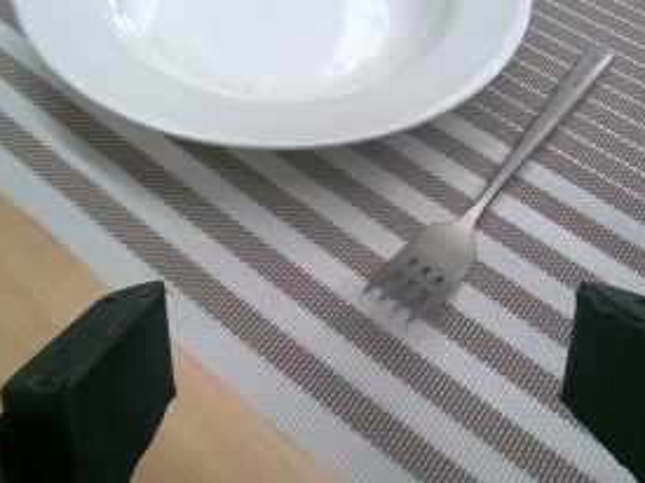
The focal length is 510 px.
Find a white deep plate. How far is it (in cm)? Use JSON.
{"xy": [238, 73], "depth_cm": 22.1}
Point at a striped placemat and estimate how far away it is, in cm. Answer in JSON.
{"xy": [643, 207], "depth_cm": 20.7}
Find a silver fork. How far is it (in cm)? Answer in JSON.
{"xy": [418, 277], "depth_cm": 18.6}
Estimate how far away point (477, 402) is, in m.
0.168
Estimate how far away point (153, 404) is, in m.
0.089
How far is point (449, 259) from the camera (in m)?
0.189
